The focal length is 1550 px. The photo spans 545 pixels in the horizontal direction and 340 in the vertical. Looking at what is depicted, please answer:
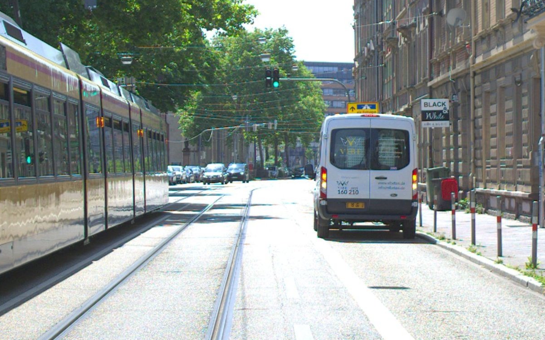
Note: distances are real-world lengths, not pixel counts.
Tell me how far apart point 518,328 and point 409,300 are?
2.73 metres

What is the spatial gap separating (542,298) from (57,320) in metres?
5.93

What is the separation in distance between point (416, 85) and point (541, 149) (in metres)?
31.8

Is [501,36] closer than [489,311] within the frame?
No

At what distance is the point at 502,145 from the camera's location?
43.2 m

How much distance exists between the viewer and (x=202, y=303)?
17078mm

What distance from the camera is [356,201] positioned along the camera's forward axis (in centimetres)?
3082

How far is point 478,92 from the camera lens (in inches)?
1880

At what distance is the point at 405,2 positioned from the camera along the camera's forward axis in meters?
73.0

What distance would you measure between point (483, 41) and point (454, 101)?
4519 mm

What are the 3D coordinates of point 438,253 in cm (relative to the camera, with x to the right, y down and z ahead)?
(286, 142, 2671)

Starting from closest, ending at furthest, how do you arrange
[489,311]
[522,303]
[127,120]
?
[489,311], [522,303], [127,120]

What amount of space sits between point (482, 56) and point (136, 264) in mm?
25047

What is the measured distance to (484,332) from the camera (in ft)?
46.7

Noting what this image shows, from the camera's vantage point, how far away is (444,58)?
54.6 meters

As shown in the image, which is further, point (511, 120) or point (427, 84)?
point (427, 84)

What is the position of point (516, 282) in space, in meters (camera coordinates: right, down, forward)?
(3.22, 1.47, 20.44)

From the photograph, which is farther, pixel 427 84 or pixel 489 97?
pixel 427 84

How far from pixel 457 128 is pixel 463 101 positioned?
4.79 m

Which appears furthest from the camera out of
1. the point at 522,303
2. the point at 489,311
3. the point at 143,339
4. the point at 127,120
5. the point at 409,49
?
the point at 409,49

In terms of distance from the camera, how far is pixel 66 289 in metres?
19.0

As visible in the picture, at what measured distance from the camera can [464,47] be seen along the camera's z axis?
4990 centimetres

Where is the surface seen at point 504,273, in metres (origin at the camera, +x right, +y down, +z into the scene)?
(3.33, 1.48, 22.29)
